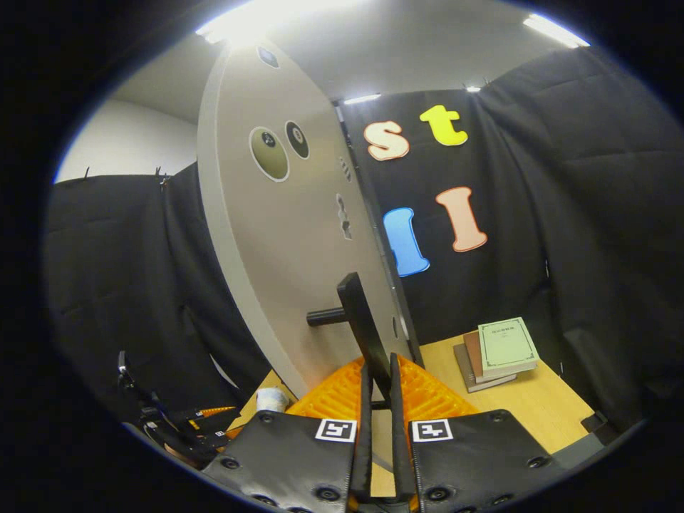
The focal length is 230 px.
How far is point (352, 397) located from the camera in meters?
0.090

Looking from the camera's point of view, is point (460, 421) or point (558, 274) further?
point (558, 274)

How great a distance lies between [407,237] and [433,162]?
0.334 meters

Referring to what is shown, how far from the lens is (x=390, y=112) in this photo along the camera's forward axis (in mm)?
701

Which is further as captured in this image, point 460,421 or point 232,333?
point 232,333

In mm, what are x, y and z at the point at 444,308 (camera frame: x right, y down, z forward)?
(364, 213, 739)

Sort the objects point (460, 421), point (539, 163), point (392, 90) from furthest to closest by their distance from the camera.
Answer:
point (392, 90) > point (539, 163) > point (460, 421)

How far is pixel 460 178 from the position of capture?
68.6cm

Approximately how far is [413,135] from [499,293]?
2.434 feet

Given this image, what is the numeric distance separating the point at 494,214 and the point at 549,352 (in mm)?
625

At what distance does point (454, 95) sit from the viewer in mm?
655

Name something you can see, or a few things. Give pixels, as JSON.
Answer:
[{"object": "cabinet door", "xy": [281, 241]}, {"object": "door handle", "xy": [362, 327]}]

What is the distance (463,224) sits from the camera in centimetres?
69.2

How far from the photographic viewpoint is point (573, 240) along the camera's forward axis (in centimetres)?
44.7

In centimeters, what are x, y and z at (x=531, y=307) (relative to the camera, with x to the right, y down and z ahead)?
(68.0, 21.2, 59.2)

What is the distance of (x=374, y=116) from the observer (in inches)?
27.73

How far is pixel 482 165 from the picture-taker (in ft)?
2.141

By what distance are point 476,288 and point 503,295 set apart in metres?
0.113
